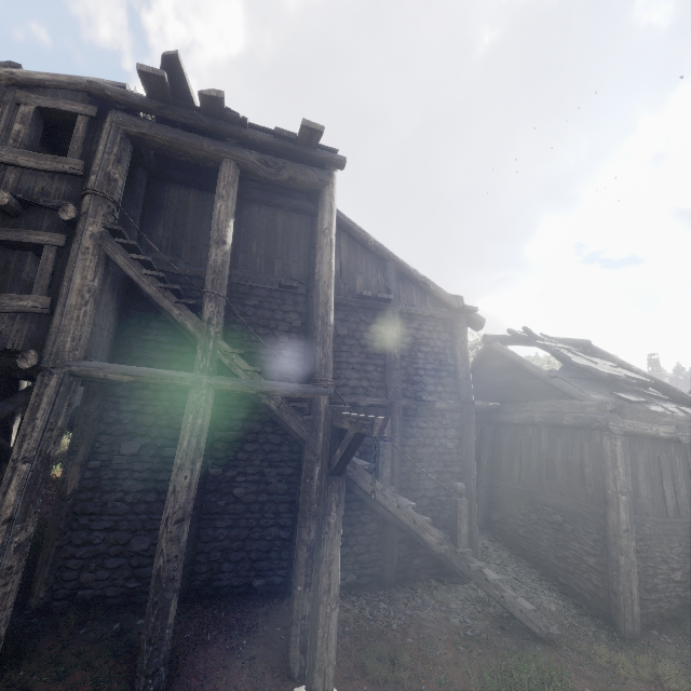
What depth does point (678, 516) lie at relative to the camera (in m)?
9.38

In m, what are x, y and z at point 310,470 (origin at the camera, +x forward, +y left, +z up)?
(6.80, 0.69, -2.45)

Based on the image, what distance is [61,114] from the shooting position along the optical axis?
22.7 ft

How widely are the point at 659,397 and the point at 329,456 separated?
1261 cm

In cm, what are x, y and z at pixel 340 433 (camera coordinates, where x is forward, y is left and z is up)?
(471, 7, -120)

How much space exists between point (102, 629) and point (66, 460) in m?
3.37

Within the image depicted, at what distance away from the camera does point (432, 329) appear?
10.9m

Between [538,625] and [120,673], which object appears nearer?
[120,673]

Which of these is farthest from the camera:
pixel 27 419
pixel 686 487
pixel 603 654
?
pixel 686 487

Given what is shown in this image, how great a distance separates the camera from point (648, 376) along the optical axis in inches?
507

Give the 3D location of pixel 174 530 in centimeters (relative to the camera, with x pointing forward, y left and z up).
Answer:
(589, 292, -315)

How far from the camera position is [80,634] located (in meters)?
6.44

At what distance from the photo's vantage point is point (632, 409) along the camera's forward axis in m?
9.78

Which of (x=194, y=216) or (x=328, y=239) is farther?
(x=194, y=216)

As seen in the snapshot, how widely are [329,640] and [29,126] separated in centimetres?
1007

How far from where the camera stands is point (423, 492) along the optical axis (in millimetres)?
9805

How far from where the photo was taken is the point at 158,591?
568 centimetres

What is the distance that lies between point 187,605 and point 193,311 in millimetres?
6359

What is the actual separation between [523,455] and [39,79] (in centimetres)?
1602

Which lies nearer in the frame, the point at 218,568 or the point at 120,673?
the point at 120,673

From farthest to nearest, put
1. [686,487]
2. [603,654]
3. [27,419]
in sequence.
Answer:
[686,487] → [603,654] → [27,419]

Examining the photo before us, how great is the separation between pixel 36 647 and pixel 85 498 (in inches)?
95.8

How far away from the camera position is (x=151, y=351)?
8.38 metres
